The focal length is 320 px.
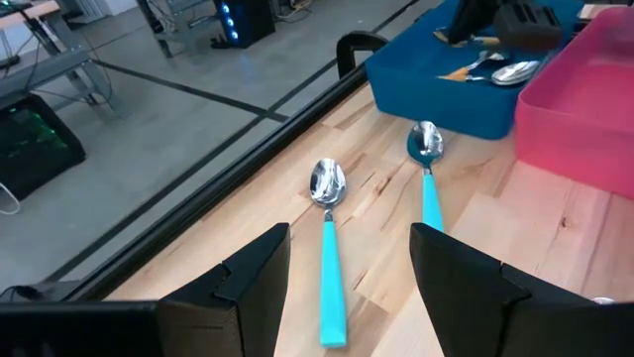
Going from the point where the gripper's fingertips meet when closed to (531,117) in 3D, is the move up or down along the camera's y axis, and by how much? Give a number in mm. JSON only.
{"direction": "up", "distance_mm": 76}

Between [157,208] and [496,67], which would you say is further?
[157,208]

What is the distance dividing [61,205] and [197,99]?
1.17 meters

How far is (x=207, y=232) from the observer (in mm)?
333

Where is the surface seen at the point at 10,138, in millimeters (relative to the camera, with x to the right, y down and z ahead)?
(-1901, -264, 1948)

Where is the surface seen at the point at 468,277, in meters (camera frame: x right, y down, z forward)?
(0.033, 0.021, 0.071)

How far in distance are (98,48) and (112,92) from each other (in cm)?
235.3

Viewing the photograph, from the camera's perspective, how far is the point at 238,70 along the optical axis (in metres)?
2.77

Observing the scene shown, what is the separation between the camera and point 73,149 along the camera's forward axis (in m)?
2.15

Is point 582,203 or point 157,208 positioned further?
point 157,208

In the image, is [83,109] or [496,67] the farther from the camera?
[83,109]

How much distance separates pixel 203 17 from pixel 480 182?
342.5 centimetres

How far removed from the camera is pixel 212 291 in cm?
6.2

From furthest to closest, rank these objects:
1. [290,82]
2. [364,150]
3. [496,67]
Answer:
[290,82], [496,67], [364,150]

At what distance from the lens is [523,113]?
0.941ft

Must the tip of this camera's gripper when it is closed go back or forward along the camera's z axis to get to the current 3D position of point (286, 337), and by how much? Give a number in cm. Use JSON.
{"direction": "forward", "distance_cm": 13.0}

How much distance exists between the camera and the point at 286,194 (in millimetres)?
353

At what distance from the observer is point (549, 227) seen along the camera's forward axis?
0.868 ft

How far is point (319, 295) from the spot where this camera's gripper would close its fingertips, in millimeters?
167

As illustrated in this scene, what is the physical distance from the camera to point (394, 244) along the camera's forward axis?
0.924 ft

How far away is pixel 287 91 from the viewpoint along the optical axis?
2313 millimetres

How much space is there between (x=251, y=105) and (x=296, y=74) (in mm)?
471

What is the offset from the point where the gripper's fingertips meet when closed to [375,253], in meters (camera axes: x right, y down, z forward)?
(0.038, 0.043, 0.169)

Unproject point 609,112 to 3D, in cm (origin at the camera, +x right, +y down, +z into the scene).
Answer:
(31.7, -7.5, 34.8)

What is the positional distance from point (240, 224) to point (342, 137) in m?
0.17

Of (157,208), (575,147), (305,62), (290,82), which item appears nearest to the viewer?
(575,147)

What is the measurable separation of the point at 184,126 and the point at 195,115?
13.7cm
